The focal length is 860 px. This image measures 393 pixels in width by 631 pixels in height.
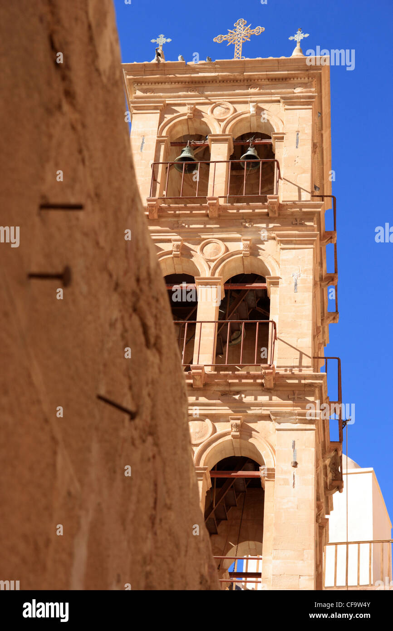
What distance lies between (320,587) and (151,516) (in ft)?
45.0

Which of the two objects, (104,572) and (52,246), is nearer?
(52,246)

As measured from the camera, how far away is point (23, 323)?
92.3 inches

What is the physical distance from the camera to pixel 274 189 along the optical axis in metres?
19.5

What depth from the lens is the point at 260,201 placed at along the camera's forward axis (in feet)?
68.4

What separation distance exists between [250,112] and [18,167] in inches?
748

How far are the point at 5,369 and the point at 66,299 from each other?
1.55 feet

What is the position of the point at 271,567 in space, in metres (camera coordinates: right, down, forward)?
(1.24, 4.15, 14.10)

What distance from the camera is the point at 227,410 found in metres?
16.2

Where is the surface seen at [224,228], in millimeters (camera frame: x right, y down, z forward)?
(614, -1922, 18828)

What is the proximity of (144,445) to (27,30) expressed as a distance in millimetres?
1766

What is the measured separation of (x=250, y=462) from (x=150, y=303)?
51.2ft

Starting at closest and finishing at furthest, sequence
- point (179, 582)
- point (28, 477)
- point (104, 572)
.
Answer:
point (28, 477) → point (104, 572) → point (179, 582)

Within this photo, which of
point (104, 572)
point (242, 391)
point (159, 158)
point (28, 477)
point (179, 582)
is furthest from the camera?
point (159, 158)

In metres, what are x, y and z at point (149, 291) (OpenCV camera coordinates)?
(-0.20, -0.10, 3.65)

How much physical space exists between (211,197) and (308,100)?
3983 millimetres

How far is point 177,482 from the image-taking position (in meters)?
4.11

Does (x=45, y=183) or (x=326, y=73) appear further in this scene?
(x=326, y=73)

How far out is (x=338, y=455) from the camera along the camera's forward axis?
18828mm

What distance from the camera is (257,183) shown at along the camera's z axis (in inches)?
856

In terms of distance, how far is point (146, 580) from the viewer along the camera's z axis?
3646 mm

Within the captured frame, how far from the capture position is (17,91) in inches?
94.3
